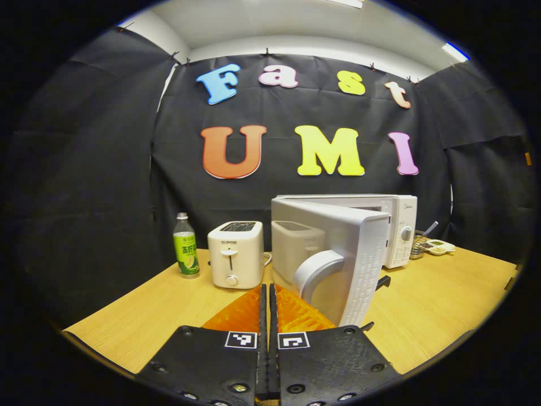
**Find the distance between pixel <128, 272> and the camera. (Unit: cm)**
56.2 cm

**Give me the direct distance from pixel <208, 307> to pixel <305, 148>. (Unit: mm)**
831 mm

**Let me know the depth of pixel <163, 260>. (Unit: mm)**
788 mm

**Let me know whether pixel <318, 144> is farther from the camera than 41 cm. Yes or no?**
yes

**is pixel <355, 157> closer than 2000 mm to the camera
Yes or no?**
yes

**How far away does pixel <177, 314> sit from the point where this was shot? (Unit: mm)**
261 mm

